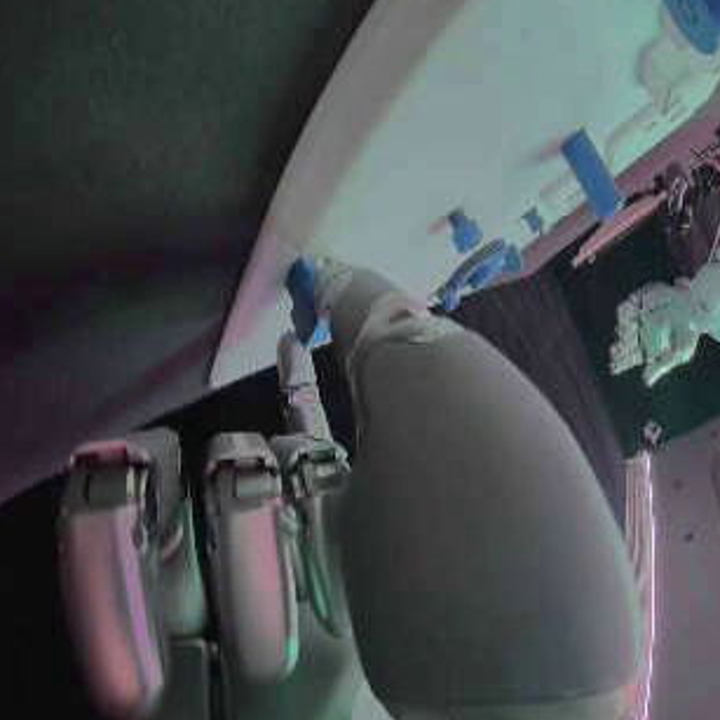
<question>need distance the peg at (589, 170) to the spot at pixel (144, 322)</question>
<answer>20.7 centimeters</answer>
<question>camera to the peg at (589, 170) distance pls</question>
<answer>12.0 centimeters</answer>
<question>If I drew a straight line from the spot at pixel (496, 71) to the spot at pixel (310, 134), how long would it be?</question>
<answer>5.5 centimeters</answer>
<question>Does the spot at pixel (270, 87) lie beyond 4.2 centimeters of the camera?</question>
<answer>Yes</answer>
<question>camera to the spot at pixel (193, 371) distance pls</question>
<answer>16.6 centimeters</answer>
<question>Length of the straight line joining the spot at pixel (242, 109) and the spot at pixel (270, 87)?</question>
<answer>0.8 centimeters</answer>
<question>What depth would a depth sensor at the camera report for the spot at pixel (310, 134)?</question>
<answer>8.5 centimeters</answer>
